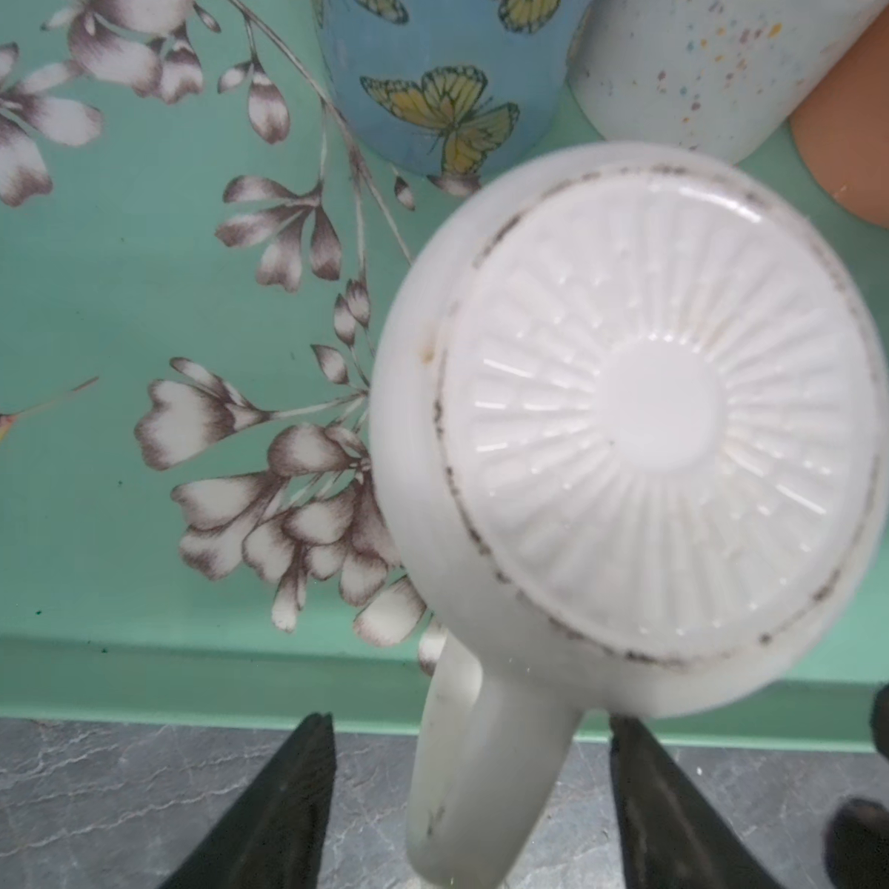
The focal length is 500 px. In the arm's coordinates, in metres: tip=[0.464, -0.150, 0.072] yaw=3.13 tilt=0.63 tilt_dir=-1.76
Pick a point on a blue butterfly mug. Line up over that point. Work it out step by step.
Blue butterfly mug: at (445, 72)
Going straight down, the gripper lands at: (473, 731)
Gap right in the picture ≈ -0.005 m
Gap up in the picture ≈ 0.151 m
Picture right, in the arm's axes = (cos(yaw), sin(yaw)) = (cos(3.13), sin(3.13)) = (-1.000, 0.012)
Picture up, in the arm's axes = (-sin(yaw), cos(yaw)) = (-0.012, -1.000)
Move = gap right · picture right + gap up · picture up = -0.005 · (-1.000, 0.012) + 0.151 · (-0.012, -1.000) = (0.003, -0.151) m
Target = tip + move = (0.464, -0.150) + (0.003, -0.151) = (0.467, -0.301) m
Length of the move = √(0.003² + (-0.151)²) = 0.151 m
Lined up to begin with (within 0.02 m)? 0.151 ≥ 0.02, so no
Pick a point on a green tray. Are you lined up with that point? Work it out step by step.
Green tray: at (50, 613)
Going straight down, the gripper lands at: (473, 731)
Gap right in the picture ≈ -0.115 m
Gap up in the picture ≈ 0.015 m
Picture right, in the arm's axes = (cos(yaw), sin(yaw)) = (cos(3.13), sin(3.13)) = (-1.000, 0.012)
Picture up, in the arm's axes = (-sin(yaw), cos(yaw)) = (-0.012, -1.000)
Move = gap right · picture right + gap up · picture up = -0.115 · (-1.000, 0.012) + 0.015 · (-0.012, -1.000) = (0.115, -0.016) m
Target = tip + move = (0.464, -0.150) + (0.115, -0.016) = (0.579, -0.166) m
Length of the move = √(0.115² + (-0.016)²) = 0.116 m
Lined up (within 0.02 m)? 0.116 ≥ 0.02, so no
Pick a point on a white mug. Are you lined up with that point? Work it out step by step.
White mug: at (633, 402)
Going straight down, the gripper lands at: (473, 731)
Gap right in the picture ≈ 0.022 m
Gap up in the picture ≈ 0.054 m
Picture right, in the arm's axes = (cos(yaw), sin(yaw)) = (cos(3.13), sin(3.13)) = (-1.000, 0.012)
Picture up, in the arm's axes = (-sin(yaw), cos(yaw)) = (-0.012, -1.000)
Move = gap right · picture right + gap up · picture up = 0.022 · (-1.000, 0.012) + 0.054 · (-0.012, -1.000) = (-0.023, -0.054) m
Target = tip + move = (0.464, -0.150) + (-0.023, -0.054) = (0.441, -0.204) m
Length of the move = √((-0.023)² + (-0.054)²) = 0.059 m
Lined up (within 0.02 m)? 0.059 ≥ 0.02, so no
